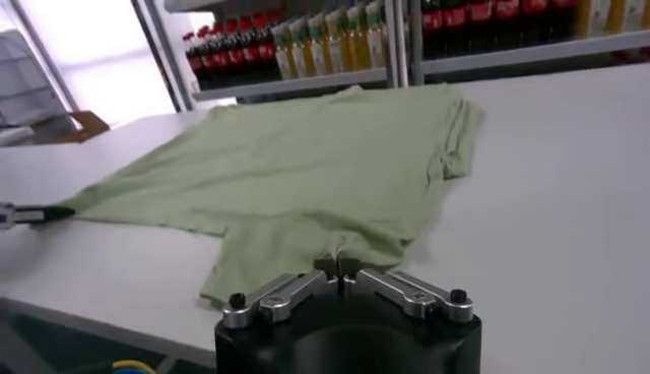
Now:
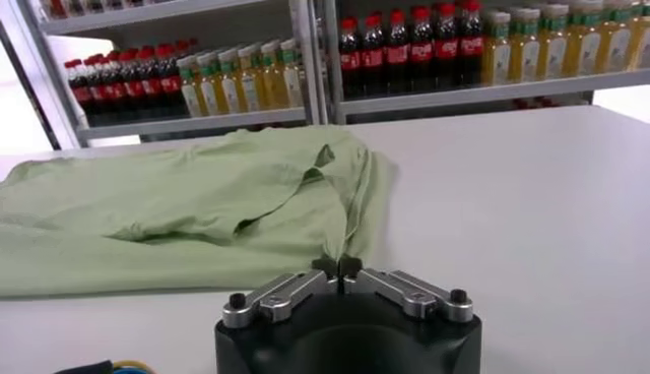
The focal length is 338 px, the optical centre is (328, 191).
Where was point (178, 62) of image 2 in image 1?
[272, 30]
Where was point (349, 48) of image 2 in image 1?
[432, 7]
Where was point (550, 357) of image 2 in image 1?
[559, 239]
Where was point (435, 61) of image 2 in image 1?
[522, 15]
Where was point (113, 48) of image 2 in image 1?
[214, 19]
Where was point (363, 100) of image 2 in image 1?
[444, 59]
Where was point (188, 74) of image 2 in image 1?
[281, 41]
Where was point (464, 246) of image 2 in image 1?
[515, 178]
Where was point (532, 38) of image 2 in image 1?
out of view
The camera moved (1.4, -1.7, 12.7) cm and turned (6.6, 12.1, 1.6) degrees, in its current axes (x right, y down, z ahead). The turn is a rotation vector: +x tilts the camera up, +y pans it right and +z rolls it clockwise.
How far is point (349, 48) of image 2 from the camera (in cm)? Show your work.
Match in image 1: (432, 7)
Lens distortion: small
Corrected for the turn = (432, 7) rotated by (-6.6, -12.1, -1.6) degrees = (350, 59)
Parallax in y = 59 − 48 = 11 px
Pixels from centre = 59 − 191 = -132 px
Depth = (focal length × move down − pixels from centre × move ahead) ÷ parallax = (338 × (-1.7) − (-132) × 12.7) ÷ 11 = (-574.6 − (-1676.4)) ÷ 11 = 1101.8 ÷ 11 = 100.2 cm
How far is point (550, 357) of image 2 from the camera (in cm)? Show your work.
Match in image 1: (559, 239)
Lens distortion: small
Corrected for the turn = (559, 239) rotated by (-6.6, -12.1, -1.6) degrees = (471, 267)
Parallax in y = 267 − 357 = -90 px
Pixels from centre = 267 − 191 = 76 px
Depth = (focal length × move down − pixels from centre × move ahead) ÷ parallax = (338 × (-1.7) − 76 × 12.7) ÷ (-90) = (-574.6 − 965.2) ÷ (-90) = -1539.8 ÷ (-90) = 17.1 cm
